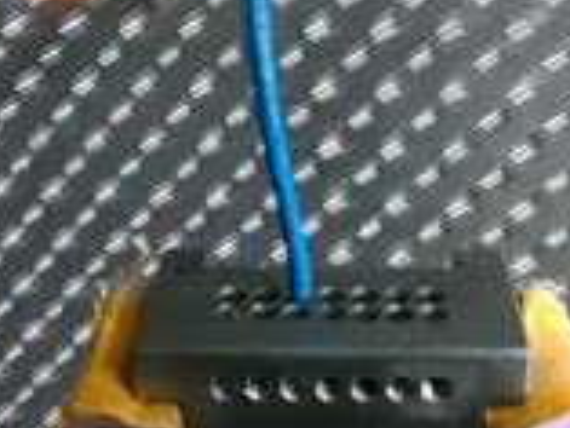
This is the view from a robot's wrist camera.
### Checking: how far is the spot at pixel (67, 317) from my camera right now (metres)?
0.404 metres

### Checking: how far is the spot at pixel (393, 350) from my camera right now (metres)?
0.112 metres

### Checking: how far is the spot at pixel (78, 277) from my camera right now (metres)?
0.394 metres

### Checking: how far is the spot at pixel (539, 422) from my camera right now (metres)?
0.111 metres

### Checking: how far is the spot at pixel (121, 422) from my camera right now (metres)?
0.113 metres

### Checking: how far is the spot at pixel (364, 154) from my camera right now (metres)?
0.344 metres

